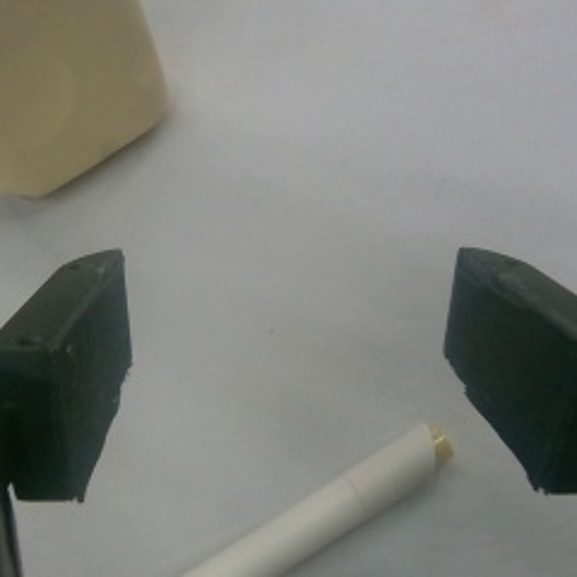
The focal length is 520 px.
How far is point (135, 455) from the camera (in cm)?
15.7
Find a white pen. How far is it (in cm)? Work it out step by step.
Pixel: (320, 510)
Edges: (310, 496), (337, 538)
Apparent span = sqrt((337 - 310)**2 + (538 - 496)**2) = 50 px
True span ~ 1.3 cm
Distance = focal length * true span / apparent span = 520 * 1.3 / 50 = 13.5 cm
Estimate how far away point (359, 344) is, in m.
0.164
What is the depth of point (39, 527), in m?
0.151
